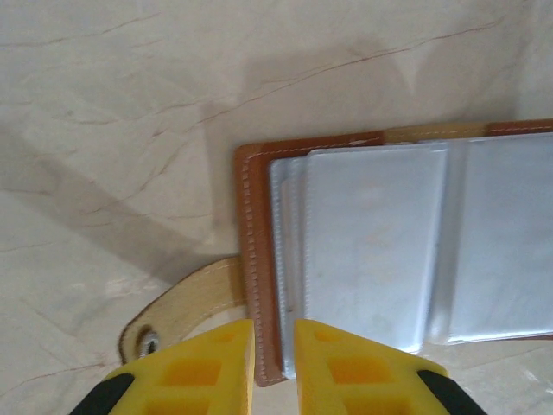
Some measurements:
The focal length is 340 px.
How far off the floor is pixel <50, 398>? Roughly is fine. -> 0.00m.
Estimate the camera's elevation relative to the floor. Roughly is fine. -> 0.12m.
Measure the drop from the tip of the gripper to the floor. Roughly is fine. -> 0.04m.
